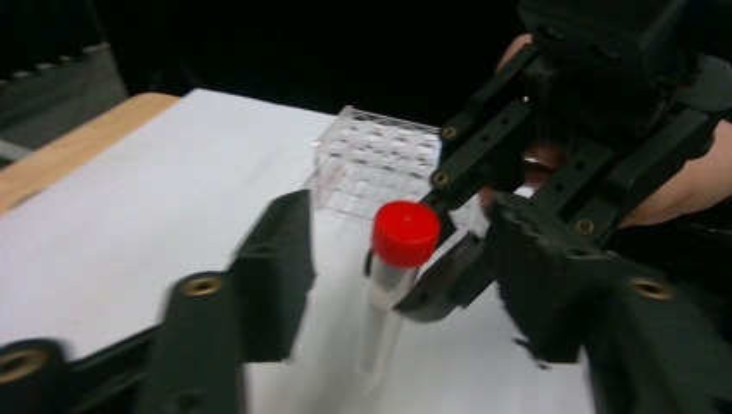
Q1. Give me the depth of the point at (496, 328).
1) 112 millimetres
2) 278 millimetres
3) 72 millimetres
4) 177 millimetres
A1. 2) 278 millimetres

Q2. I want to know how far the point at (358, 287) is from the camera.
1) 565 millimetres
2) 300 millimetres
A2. 2) 300 millimetres

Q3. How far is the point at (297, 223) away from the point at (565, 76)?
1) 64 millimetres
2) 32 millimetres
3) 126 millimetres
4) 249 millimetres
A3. 3) 126 millimetres

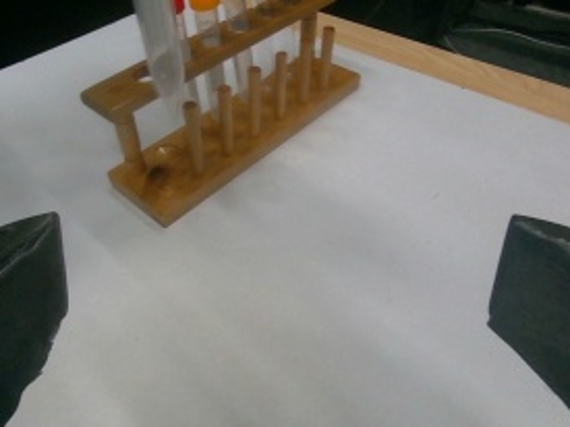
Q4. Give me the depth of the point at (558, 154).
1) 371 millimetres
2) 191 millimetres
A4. 1) 371 millimetres

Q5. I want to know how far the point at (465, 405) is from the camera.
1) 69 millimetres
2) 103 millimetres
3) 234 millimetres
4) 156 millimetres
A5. 3) 234 millimetres

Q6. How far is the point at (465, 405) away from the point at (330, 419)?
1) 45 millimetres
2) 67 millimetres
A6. 2) 67 millimetres

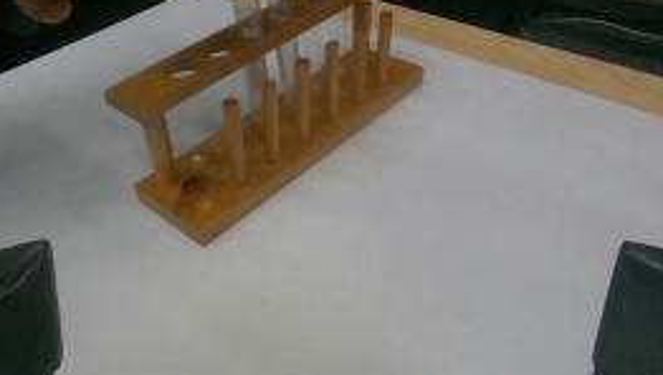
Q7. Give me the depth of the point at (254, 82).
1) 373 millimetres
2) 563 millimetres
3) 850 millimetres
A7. 1) 373 millimetres

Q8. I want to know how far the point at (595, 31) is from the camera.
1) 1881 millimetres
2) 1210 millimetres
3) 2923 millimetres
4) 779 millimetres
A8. 1) 1881 millimetres

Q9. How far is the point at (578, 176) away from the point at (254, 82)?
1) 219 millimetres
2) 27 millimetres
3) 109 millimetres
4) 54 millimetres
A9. 1) 219 millimetres

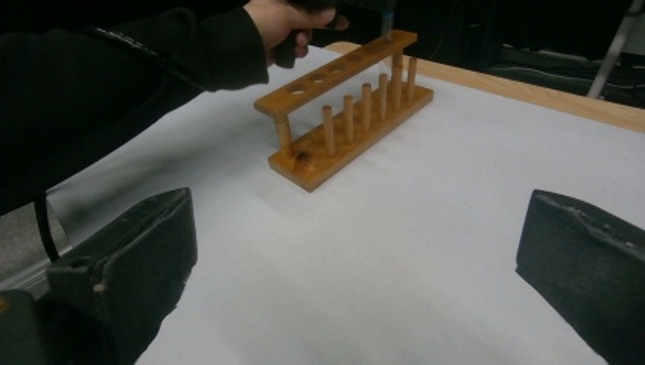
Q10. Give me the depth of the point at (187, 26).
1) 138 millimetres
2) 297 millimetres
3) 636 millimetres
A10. 2) 297 millimetres

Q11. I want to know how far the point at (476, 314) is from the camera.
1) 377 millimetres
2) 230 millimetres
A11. 2) 230 millimetres

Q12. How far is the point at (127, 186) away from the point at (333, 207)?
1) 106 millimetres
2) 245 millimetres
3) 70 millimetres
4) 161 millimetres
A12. 2) 245 millimetres

